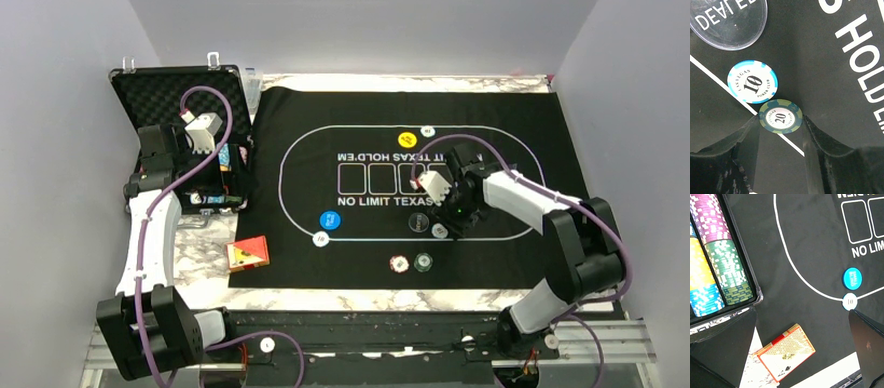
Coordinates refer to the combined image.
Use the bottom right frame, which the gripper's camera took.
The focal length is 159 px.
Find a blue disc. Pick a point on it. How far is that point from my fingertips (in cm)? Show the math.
Where the fingertips would meet: pixel (802, 312), depth ≈ 14.9 cm
Blue disc: pixel (852, 278), depth ≈ 36.0 cm
Forward = object depth − fingertip depth = 36.0 − 14.9 = 21.1 cm
Right of the fingertips ≈ 10.4 cm
Down from the fingertips ≈ -5.2 cm
Distance = √(forward² + right² + down²) = √(21.1² + 10.4² + (-5.2)²) = 24.1 cm
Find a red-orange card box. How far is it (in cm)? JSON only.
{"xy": [786, 353], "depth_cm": 28.9}
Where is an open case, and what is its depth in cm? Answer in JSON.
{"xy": [739, 305], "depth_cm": 24.0}
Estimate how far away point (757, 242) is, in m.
0.283
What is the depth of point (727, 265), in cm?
22.5
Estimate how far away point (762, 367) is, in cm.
29.6
